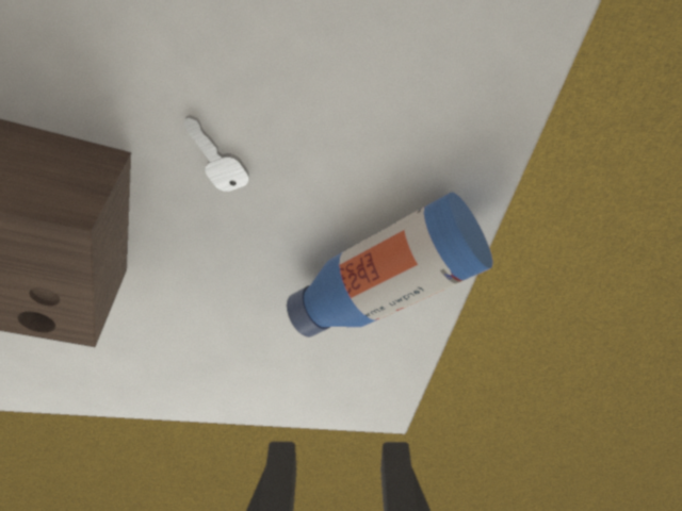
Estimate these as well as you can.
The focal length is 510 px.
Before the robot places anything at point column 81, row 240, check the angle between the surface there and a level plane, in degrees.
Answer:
0 degrees.
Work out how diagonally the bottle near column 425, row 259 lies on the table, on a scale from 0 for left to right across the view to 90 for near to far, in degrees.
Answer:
39 degrees.
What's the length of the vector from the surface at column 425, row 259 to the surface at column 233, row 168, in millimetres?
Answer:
110 millimetres.
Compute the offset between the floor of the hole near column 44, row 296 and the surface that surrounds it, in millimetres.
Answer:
3 millimetres.
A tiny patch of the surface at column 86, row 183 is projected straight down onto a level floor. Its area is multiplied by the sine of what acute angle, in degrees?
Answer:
0 degrees.
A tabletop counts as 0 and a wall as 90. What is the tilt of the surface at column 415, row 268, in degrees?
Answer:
30 degrees.
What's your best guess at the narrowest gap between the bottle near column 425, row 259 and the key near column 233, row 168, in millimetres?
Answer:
66 millimetres.
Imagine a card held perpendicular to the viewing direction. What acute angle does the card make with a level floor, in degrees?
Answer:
46 degrees.
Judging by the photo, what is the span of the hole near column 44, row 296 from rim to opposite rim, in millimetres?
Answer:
14 millimetres.
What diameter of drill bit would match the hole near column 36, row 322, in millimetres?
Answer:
19 millimetres.
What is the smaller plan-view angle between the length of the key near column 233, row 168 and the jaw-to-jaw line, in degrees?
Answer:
66 degrees.
